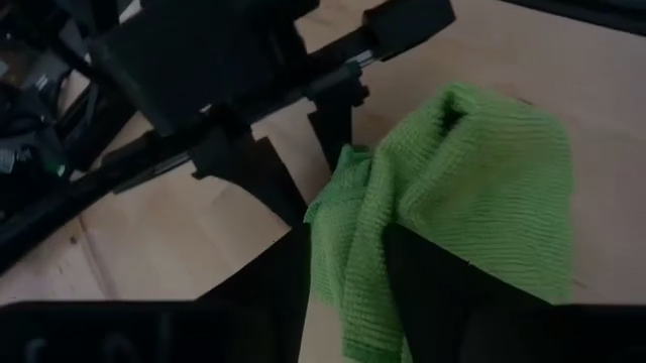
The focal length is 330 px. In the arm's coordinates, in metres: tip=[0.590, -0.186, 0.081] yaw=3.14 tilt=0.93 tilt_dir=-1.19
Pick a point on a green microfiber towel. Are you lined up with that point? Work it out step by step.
Green microfiber towel: at (495, 202)
Spot straight below the gripper: (412, 282)
Offset right in the image ≈ 0.046 m
Offset up in the image ≈ 0.023 m
Image right, in the arm's axes = (cos(yaw), sin(yaw)) = (cos(3.14), sin(3.14)) = (-1.000, 0.002)
Image up, in the arm's axes = (-sin(yaw), cos(yaw)) = (-0.002, -1.000)
Move = offset right * image right + offset up * image up = 0.046 * (-1.000, 0.002) + 0.023 * (-0.002, -1.000) = (-0.046, -0.023) m
Target = tip + move = (0.590, -0.186) + (-0.046, -0.023) = (0.544, -0.209) m
Length of the move = sqrt((-0.046)^2 + (-0.023)^2) = 0.051 m
Lined up (within 0.02 m)? 0.051 >= 0.02, so no
